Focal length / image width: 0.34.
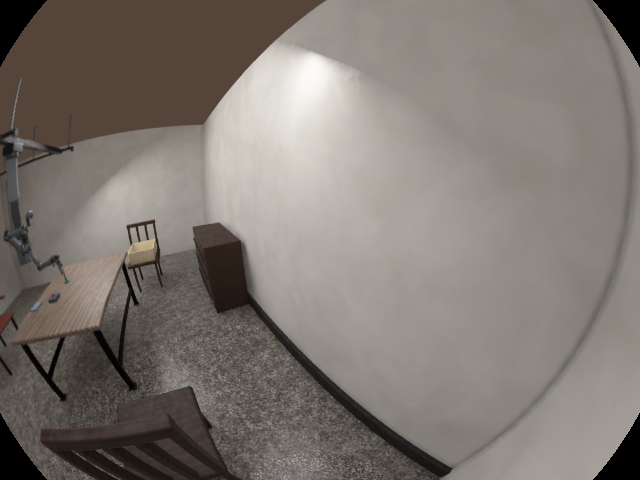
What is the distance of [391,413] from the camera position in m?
0.973

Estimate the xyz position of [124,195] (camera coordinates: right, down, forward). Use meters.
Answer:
(-3.888, -0.885, 3.070)

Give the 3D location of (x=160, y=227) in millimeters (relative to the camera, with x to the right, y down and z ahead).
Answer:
(-3337, -262, 3741)

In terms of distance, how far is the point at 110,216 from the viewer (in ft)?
9.675

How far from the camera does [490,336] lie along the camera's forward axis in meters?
0.542

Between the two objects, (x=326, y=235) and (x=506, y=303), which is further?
(x=326, y=235)

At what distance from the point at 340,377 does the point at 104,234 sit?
16.139 ft

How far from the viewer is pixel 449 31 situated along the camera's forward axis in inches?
16.04

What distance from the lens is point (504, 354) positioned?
49.3cm

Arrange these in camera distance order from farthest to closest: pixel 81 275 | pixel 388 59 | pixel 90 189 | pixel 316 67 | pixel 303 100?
pixel 90 189, pixel 81 275, pixel 303 100, pixel 316 67, pixel 388 59

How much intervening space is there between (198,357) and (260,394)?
742 mm

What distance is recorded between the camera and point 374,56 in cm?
67.4

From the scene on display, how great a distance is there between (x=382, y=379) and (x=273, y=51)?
2.362m

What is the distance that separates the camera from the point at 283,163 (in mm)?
1381

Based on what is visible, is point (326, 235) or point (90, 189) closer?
point (326, 235)

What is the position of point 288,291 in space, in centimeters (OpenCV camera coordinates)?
(-24.6, 40.2, 166.8)

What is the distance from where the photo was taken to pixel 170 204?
3.777 m

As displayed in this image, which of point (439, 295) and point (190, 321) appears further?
point (190, 321)

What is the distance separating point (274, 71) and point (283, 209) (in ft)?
3.525

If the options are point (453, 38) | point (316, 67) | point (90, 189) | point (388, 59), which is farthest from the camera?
point (90, 189)

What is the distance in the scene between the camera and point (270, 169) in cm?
154.2

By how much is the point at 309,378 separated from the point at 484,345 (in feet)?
4.735

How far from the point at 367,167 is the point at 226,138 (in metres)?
2.262
